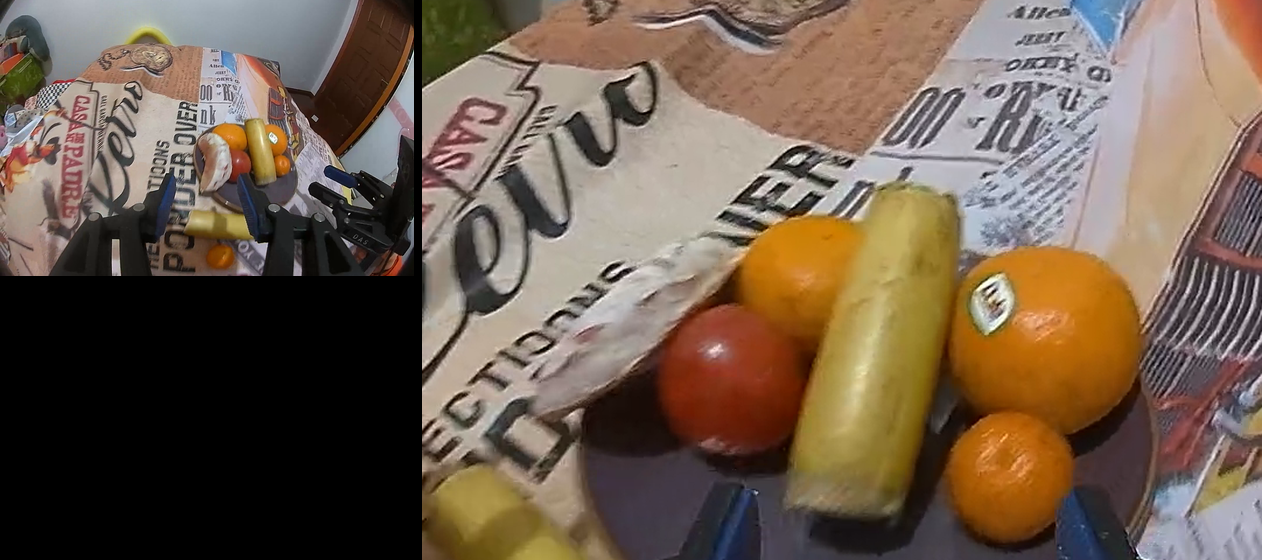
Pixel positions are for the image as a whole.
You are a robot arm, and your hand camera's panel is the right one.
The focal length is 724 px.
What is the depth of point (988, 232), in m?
0.32
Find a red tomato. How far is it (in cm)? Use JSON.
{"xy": [729, 379], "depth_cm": 21.3}
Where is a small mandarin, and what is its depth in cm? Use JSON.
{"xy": [1009, 475], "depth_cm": 19.7}
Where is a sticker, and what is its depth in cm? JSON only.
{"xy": [993, 304], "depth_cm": 21.8}
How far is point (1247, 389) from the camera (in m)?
0.24
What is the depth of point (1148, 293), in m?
0.28
